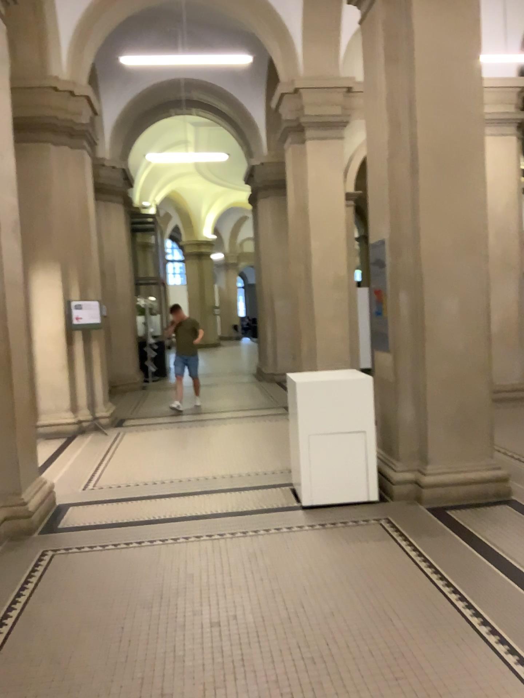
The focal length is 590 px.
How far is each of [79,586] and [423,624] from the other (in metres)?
1.92

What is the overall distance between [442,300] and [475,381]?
694 millimetres

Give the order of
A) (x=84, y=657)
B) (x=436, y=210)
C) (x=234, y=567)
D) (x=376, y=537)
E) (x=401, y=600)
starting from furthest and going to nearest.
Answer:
1. (x=436, y=210)
2. (x=376, y=537)
3. (x=234, y=567)
4. (x=401, y=600)
5. (x=84, y=657)

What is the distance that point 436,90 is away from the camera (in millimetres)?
4445

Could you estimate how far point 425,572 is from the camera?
334cm

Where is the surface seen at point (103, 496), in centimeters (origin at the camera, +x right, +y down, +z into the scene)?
(-127, 119, 467)

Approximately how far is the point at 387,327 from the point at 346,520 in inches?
61.4

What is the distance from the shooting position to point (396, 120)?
457cm

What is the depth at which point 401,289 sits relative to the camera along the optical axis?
4.63 m

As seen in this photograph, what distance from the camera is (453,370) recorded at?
14.9 ft

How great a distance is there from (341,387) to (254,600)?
184 cm

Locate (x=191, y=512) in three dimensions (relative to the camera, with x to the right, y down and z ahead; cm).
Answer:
(-55, 127, 449)

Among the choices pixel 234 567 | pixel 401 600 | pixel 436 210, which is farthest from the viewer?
pixel 436 210

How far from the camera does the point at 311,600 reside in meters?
3.10

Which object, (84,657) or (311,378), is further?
(311,378)

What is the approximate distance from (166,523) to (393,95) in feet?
12.2

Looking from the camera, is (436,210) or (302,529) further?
(436,210)

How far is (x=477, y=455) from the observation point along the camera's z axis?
464 cm

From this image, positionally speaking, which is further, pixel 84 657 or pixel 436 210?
pixel 436 210

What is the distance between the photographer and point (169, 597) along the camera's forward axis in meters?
3.21

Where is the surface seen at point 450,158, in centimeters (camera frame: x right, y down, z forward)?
(142, -143, 444)

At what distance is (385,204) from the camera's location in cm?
484

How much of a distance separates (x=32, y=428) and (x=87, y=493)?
0.68 metres
